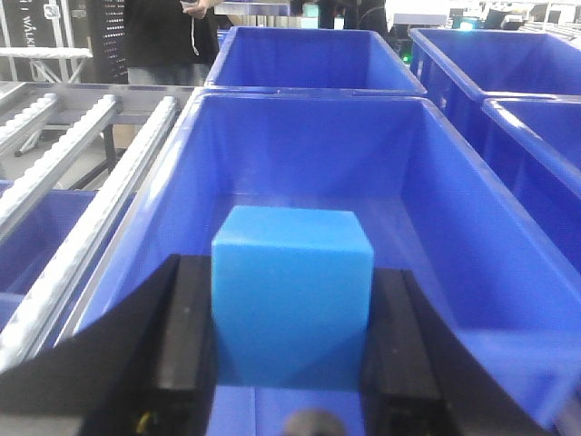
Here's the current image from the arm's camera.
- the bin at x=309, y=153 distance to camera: 691 mm.
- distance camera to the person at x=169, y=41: 1768 mm.
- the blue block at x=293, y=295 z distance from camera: 96 mm.
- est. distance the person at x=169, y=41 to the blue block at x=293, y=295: 1840 mm.
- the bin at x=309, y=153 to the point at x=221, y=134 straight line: 137 mm.
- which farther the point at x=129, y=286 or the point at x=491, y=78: The point at x=491, y=78.
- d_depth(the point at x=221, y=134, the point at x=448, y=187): 130 mm.
